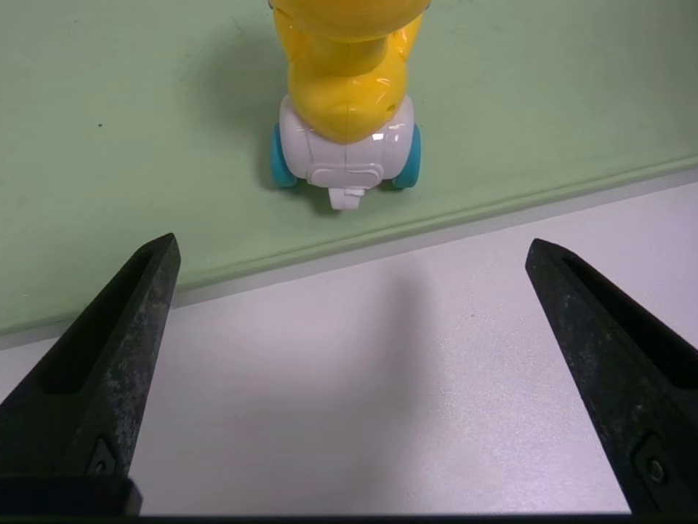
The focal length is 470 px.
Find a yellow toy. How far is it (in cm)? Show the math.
Location: (347, 146)
Opposite edges: (281, 104), (412, 104)
Size in pixels = 412 - 281 = 131 px
Real size: about 4.7 cm
Depth = focal length * real size / size in pixels = 470 * 4.7 / 131 = 16.9 cm
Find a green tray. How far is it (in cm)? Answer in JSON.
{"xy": [78, 111], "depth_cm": 20.9}
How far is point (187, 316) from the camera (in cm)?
18.3
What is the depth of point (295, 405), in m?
0.172
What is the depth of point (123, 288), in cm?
10.0
